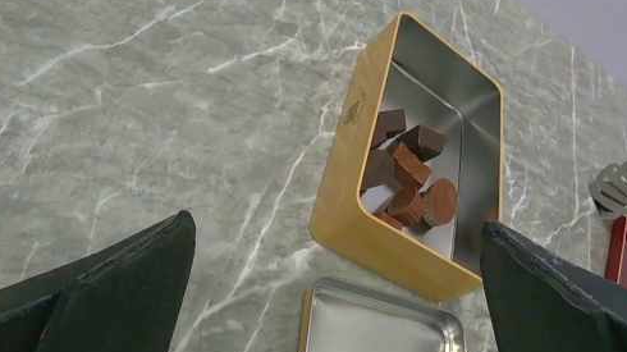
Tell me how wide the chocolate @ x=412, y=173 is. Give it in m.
Looks like 0.032 meters.
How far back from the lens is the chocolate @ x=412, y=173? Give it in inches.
It's 14.1 inches away.
